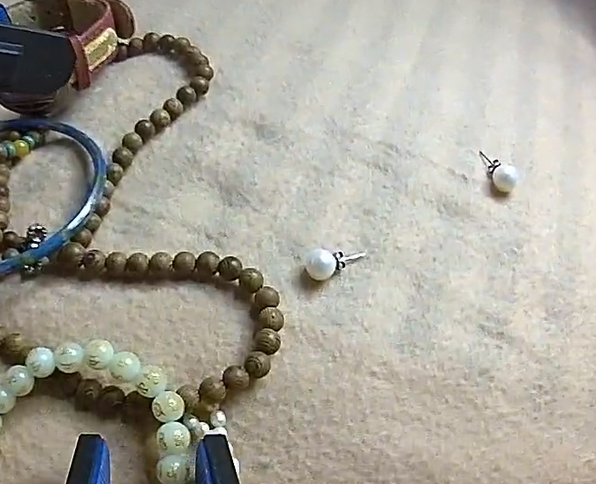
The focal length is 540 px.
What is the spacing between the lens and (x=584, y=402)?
5.57 inches

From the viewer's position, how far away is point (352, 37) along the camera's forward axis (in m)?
0.208

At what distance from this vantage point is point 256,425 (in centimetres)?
12.9

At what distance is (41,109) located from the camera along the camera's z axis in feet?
0.564

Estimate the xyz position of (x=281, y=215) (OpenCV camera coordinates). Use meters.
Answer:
(-0.005, -0.008, 0.161)

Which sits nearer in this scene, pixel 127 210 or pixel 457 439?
pixel 457 439

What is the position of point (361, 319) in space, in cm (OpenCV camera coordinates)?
(1.8, 2.0, 14.7)

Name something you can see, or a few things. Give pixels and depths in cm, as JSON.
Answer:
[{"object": "watch", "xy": [94, 34], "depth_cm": 16.8}]

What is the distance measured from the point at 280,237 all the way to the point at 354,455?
6.4 cm

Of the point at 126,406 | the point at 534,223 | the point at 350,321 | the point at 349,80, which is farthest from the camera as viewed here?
the point at 349,80

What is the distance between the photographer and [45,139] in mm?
169

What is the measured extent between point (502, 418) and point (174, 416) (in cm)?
8.8

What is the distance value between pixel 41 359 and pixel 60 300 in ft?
0.075

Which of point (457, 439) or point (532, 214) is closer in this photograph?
point (457, 439)

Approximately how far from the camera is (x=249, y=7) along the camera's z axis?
213mm

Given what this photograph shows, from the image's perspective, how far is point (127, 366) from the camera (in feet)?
0.417

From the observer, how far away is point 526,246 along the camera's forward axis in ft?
0.544

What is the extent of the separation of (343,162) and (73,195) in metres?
0.086
